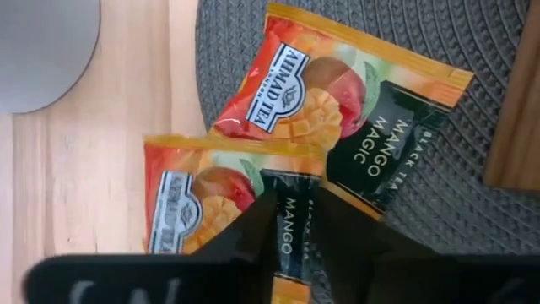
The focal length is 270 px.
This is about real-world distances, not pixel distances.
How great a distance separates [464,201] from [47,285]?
115 mm

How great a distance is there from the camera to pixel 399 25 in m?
0.10

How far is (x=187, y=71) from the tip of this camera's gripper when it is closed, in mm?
74

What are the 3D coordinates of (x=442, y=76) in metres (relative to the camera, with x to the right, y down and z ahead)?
(0.060, -0.027, 0.095)

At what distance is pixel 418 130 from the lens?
3.82 inches

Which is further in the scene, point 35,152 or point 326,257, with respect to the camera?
point 35,152

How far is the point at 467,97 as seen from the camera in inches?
3.81

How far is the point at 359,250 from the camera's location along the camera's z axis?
0.208 feet

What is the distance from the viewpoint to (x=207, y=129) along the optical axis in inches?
4.56

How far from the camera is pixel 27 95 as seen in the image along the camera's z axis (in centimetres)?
12.9

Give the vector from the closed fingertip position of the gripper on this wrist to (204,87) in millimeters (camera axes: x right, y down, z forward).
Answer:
(-39, -48, 7)

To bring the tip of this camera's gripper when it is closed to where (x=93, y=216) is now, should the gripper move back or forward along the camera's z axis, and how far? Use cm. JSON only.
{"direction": "forward", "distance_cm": 1.8}

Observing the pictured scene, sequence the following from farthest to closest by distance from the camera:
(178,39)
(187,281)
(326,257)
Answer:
(178,39) → (326,257) → (187,281)

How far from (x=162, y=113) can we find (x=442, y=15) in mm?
119

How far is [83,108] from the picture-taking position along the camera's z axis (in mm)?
130

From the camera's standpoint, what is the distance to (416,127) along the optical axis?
0.318 ft

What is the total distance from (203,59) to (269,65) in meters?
0.03

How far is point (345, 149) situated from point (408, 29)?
51 millimetres

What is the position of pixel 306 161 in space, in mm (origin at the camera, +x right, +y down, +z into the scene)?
(12, 3, 98)

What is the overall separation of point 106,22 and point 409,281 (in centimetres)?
15.7

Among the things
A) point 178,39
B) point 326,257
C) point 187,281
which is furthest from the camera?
point 178,39

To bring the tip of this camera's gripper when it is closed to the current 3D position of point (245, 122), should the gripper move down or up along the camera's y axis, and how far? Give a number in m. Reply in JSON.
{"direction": "up", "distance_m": 0.031}

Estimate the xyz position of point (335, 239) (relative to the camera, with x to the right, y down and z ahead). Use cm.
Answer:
(1.8, 2.5, 7.9)

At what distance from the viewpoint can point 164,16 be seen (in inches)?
4.87

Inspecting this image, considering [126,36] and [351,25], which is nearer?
[351,25]

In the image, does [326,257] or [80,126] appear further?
[80,126]
